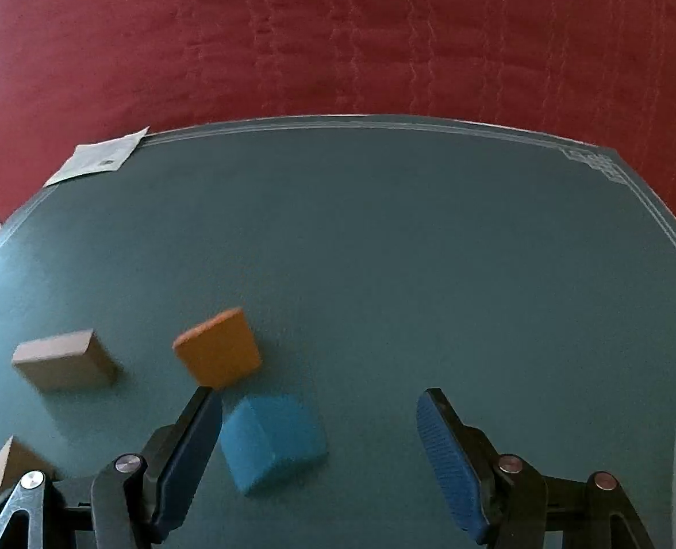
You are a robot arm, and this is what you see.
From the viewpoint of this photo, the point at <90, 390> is fourteen centimetres away.
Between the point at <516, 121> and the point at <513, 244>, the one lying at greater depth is the point at <516, 121>.
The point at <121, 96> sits forty-one centimetres from the camera.
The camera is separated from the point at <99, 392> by fourteen centimetres.
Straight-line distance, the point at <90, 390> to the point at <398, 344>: sixteen centimetres.
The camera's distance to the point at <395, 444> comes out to thirteen centimetres.
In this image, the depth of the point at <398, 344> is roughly sixteen centimetres.
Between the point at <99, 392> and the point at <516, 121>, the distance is fifty-four centimetres.
